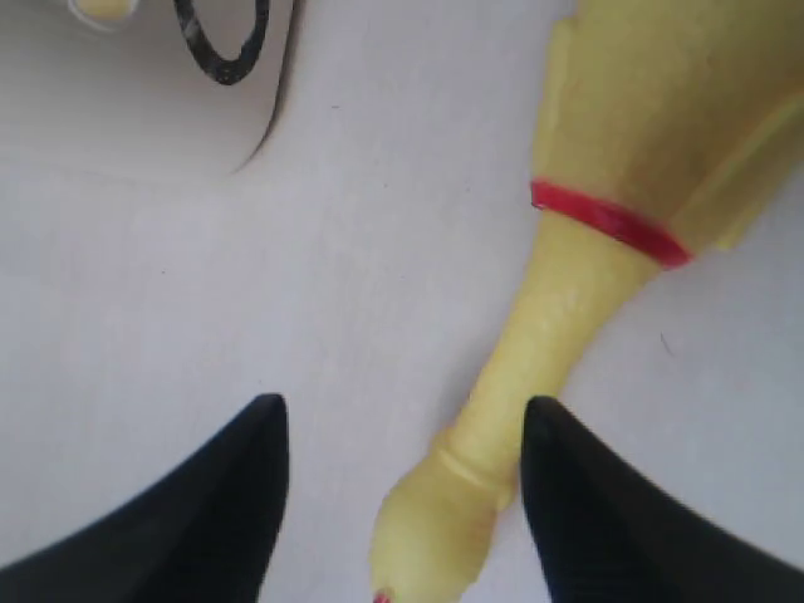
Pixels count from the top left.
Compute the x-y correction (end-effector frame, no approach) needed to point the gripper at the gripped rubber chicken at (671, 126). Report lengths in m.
0.064 meters right, then 0.052 meters up

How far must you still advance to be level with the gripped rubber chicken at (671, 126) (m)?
approx. 0.053 meters

